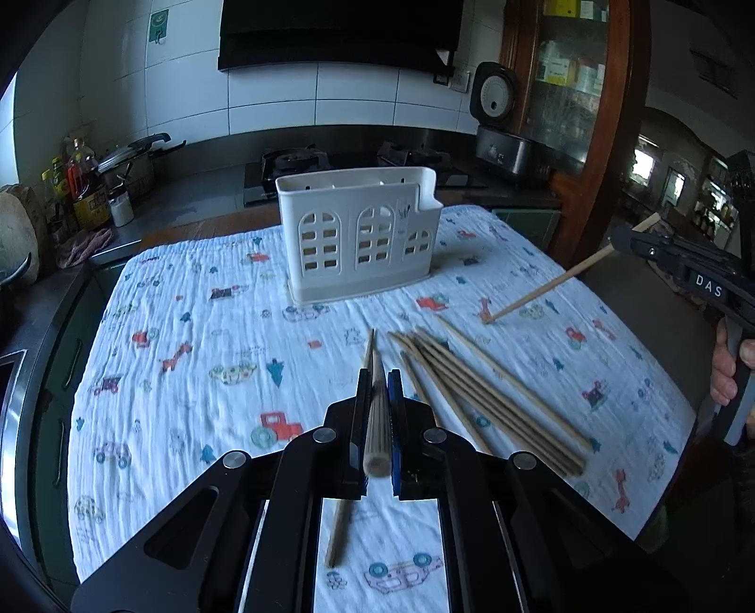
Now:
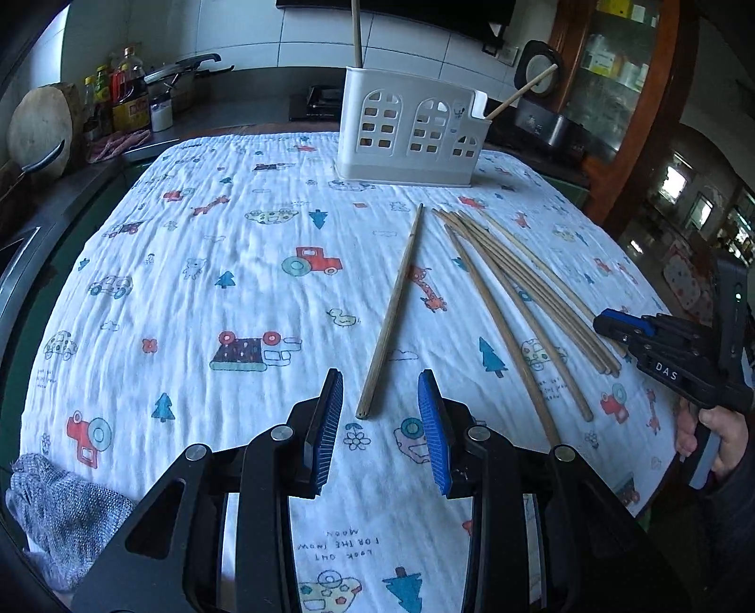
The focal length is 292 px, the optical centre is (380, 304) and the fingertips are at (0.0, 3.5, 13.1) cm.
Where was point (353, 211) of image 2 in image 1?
[308, 354]
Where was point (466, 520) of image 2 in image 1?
out of view
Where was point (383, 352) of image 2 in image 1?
[347, 515]
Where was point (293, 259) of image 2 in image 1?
[260, 429]
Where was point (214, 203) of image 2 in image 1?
[179, 353]
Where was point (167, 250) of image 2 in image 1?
[150, 417]
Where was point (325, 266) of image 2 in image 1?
[289, 434]
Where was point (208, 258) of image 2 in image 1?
[187, 429]
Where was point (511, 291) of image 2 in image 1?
[467, 422]
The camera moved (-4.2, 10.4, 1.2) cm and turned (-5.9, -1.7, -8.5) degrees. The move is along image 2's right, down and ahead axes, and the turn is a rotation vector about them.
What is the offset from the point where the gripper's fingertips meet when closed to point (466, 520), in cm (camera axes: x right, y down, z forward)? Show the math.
In image 1: out of view, so can't triangulate
Depth by eye ≈ 11.6 cm
Right of the camera ≈ 4.4 cm
Down from the camera ≈ 11.3 cm
From the fingertips = (right, down, depth) - fingertips = (4.4, 11.3, 11.6) - (0.0, 3.5, 13.1) = (4.4, 7.8, -1.5) cm
If I closed now, would that point be between the fingertips? no
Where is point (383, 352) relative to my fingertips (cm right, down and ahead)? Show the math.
In image 1: (347, 515)
Lens distortion: too large to triangulate
Depth by eye ≈ 17.7 cm
Right of the camera = (x - centre x) × depth / focal length = (383 - 380) × 17.7 / 292 = 0.2 cm
Down from the camera = (y - centre y) × depth / focal length = (352 - 304) × 17.7 / 292 = 2.9 cm
From the fingertips = (right, down, depth) - fingertips = (0.2, 2.9, 17.7) - (0.0, 3.5, 13.1) = (0.2, -0.6, 4.6) cm
If I closed now, would that point be between the fingertips? no
